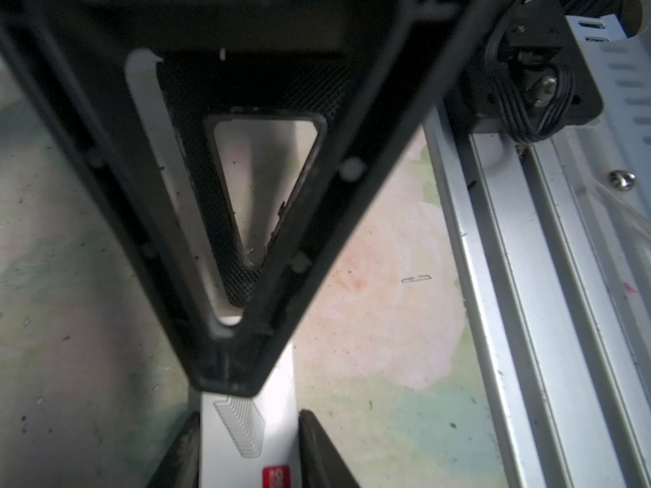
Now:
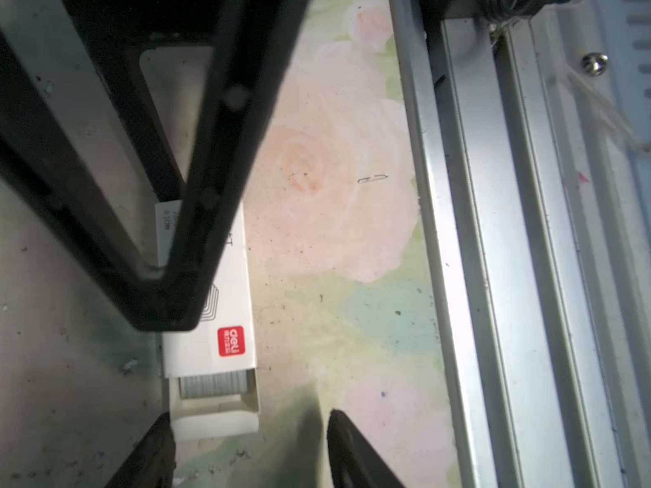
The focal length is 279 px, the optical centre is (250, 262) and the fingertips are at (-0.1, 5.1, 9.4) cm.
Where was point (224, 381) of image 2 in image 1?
out of view
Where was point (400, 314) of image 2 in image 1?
[455, 426]
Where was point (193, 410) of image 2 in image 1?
out of view
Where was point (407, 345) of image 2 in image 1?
[466, 465]
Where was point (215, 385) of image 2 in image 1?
out of view
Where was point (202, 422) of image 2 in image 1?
out of view
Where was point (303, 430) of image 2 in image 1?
out of view
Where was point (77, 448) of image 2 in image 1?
out of view
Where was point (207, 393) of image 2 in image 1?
out of view
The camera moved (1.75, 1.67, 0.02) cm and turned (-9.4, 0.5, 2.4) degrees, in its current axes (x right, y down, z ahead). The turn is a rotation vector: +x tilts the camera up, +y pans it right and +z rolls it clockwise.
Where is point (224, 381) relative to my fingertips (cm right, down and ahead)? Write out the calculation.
Same point in image 1: out of view, so can't triangulate
Depth by eye ≈ 9.0 cm
Right of the camera ≈ -0.8 cm
Down from the camera ≈ 3.6 cm
From the fingertips = (right, down, depth) - fingertips = (-0.8, 3.6, 9.0) - (-0.1, 5.1, 9.4) = (-0.7, -1.5, -0.4) cm
Between the fingers? maybe
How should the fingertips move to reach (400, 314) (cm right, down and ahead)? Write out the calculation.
Same point in image 1: (455, 426)
Lens distortion: small, but non-square pixels can throw off triangulation
Depth by eye ≈ 11.2 cm
Right of the camera ≈ 6.0 cm
Down from the camera ≈ 1.9 cm
From the fingertips = (right, down, depth) - fingertips = (6.0, 1.9, 11.2) - (-0.1, 5.1, 9.4) = (6.1, -3.2, 1.8) cm
Between the fingers? no
